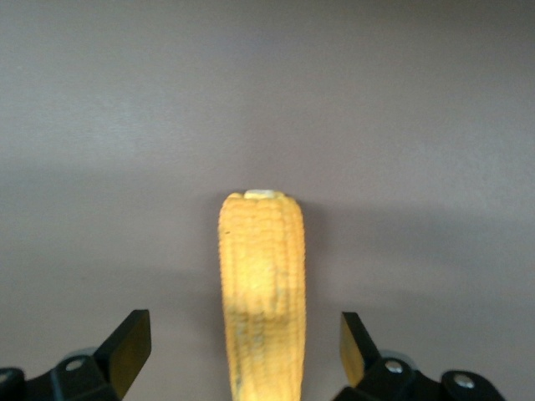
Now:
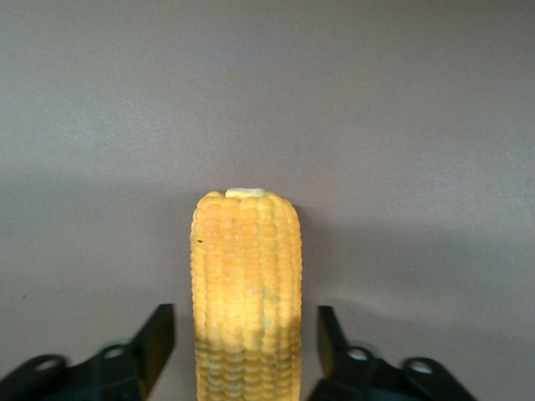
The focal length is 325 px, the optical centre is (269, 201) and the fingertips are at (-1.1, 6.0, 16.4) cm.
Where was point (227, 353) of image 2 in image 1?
[250, 314]
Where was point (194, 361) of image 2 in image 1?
[224, 322]
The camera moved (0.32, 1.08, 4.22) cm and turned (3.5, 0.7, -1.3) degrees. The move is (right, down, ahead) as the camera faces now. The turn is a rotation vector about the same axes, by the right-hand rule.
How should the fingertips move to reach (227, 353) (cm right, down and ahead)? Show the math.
Same point in image 1: (250, 314)
Lens distortion: small
Corrected for the turn = (250, 314) rotated by (-3.5, -0.7, 1.3) degrees = (243, 336)
Parallax in y = 336 - 353 = -17 px
Pixels from centre = 336 - 201 = 135 px
Depth = (focal length * move down - pixels from centre * move ahead) / parallax = (325 * 1.08 - 135 * 4.22) / (-17) = (351 - 569.7) / (-17) = -218.7 / (-17) = 12.9 cm
Right of the camera = (x - centre x) * depth / focal length = (227 - 269) * 12.9 / 325 = -1.7 cm
Down from the camera = (y - centre y) * depth / focal length = (353 - 201) * 12.9 / 325 = 6.0 cm
Offset = (right, down, depth) - fingertips = (-1.7, 6.0, 12.9) - (-1.1, 6.0, 16.4) = (-0.6, 0.0, -3.5) cm
Between the fingers? maybe
